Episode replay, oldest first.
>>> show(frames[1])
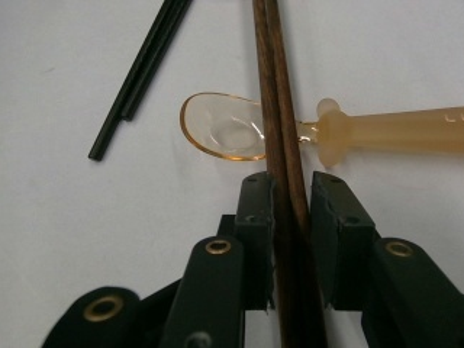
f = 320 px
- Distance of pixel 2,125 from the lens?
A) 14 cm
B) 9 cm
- A) 14 cm
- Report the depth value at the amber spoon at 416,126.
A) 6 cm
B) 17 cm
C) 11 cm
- C) 11 cm
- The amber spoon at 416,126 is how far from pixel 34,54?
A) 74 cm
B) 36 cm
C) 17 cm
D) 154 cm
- C) 17 cm
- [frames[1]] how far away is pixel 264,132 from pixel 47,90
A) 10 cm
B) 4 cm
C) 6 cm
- A) 10 cm
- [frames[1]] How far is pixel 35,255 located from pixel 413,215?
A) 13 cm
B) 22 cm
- A) 13 cm
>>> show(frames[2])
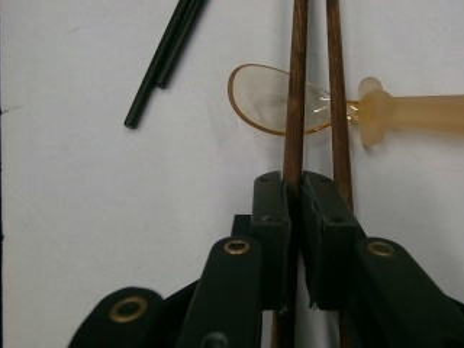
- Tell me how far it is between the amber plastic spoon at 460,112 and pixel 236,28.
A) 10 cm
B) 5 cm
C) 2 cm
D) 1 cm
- A) 10 cm
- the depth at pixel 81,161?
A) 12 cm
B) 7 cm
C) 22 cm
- A) 12 cm
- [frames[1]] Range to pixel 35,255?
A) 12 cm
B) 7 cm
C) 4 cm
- A) 12 cm
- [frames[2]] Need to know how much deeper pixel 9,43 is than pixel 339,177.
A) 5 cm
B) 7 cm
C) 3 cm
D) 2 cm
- A) 5 cm
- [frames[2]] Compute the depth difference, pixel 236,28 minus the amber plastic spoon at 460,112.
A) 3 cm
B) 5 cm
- A) 3 cm
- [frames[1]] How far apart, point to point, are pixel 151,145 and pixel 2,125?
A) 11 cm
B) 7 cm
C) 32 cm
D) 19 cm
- B) 7 cm
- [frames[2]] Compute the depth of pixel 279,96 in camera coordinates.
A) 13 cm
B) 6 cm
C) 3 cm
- A) 13 cm
